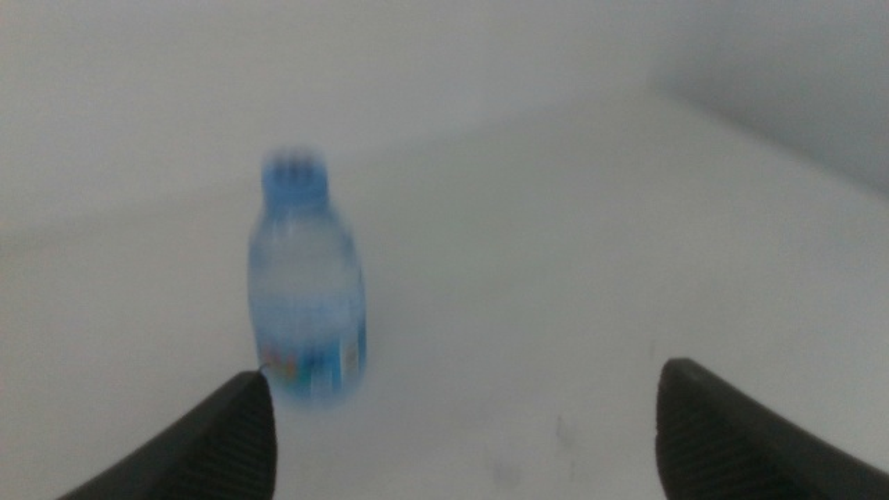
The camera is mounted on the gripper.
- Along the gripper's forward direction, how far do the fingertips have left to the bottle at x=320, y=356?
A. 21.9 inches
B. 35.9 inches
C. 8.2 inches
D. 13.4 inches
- C
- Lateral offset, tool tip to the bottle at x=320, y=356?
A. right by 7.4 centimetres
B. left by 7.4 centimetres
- B
